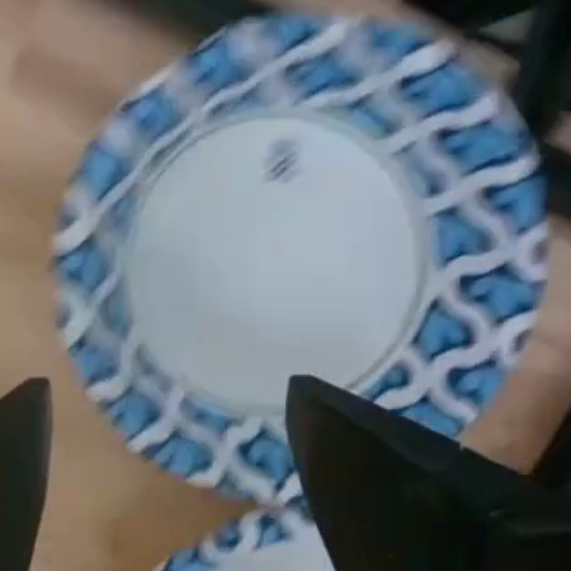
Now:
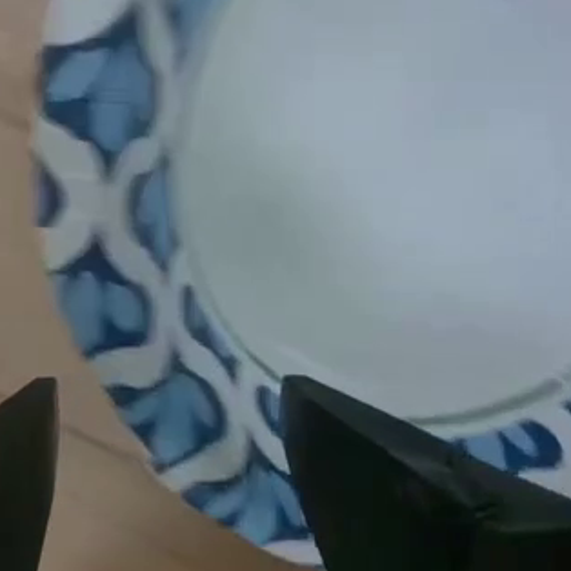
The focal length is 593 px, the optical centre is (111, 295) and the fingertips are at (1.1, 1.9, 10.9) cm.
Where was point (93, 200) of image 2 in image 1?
[84, 315]
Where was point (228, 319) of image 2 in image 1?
[159, 357]
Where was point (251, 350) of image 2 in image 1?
[173, 371]
